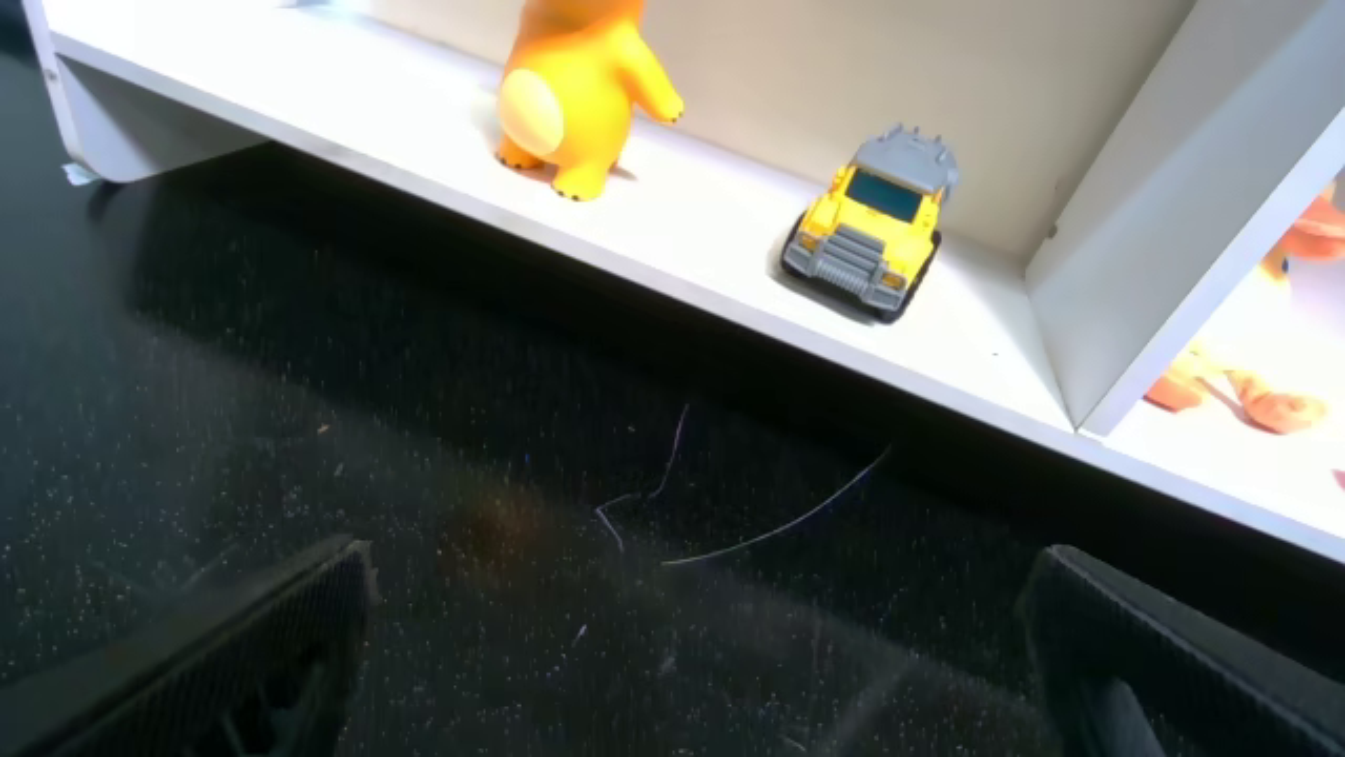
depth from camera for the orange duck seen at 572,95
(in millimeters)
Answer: Its depth is about 306 millimeters.
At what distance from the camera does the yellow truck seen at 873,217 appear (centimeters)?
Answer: 29.4 centimeters.
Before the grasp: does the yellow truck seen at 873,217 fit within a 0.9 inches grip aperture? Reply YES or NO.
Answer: NO
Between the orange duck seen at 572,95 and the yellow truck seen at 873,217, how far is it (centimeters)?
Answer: Looks like 14.4 centimeters.
